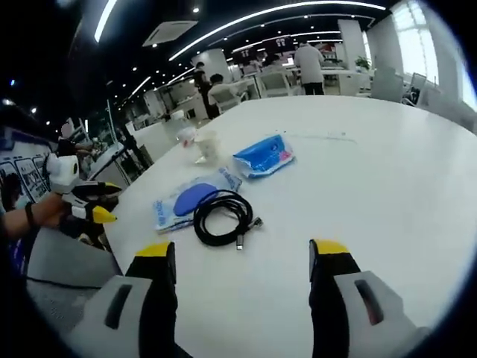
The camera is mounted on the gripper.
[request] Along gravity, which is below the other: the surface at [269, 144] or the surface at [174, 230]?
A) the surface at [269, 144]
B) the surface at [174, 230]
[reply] B
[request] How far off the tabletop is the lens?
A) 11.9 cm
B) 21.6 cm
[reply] B
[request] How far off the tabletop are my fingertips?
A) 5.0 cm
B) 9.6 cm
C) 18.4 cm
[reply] B
